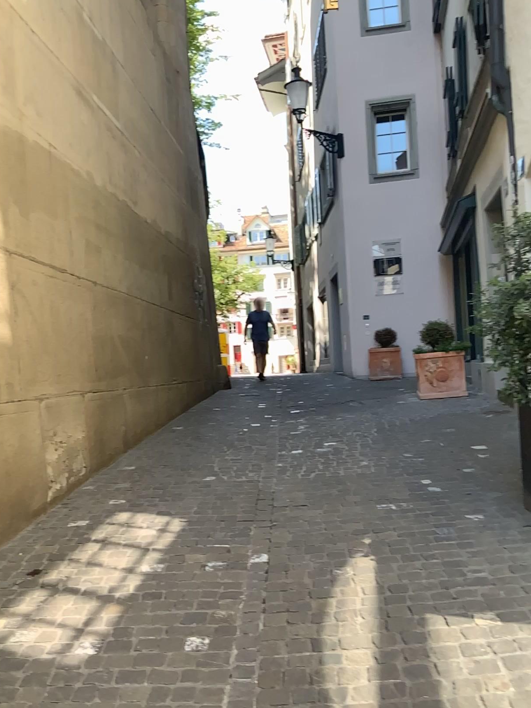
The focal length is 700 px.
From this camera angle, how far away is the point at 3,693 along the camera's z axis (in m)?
2.30

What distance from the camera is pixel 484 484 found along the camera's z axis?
4.40 m

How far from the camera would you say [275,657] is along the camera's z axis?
247 centimetres

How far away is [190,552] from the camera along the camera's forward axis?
3537 mm

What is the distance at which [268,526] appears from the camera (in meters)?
3.90

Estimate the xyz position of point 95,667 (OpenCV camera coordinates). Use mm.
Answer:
(-603, 1110, 2447)

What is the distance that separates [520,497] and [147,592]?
2.26 meters

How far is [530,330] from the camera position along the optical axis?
341cm

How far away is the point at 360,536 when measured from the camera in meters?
3.62

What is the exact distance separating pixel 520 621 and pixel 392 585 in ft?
1.86

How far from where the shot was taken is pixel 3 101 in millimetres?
4320

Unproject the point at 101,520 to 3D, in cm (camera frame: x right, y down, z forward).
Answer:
(-97, 98, 410)

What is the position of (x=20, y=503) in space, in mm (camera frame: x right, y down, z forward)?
(-1443, 881, 4077)

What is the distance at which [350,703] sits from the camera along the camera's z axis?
7.06 feet

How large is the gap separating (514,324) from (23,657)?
2654 millimetres
